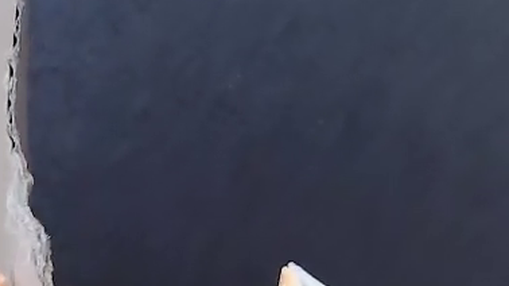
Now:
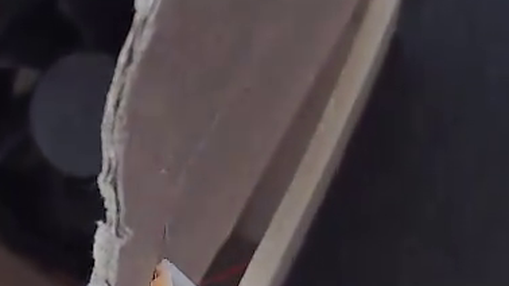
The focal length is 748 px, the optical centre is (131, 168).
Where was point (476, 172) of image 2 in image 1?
out of view
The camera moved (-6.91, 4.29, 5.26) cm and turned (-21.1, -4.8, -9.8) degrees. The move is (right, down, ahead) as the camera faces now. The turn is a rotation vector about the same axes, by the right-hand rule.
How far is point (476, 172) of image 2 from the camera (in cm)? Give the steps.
In image 1: out of view, so can't triangulate
Estimated depth ≈ 22.8 cm
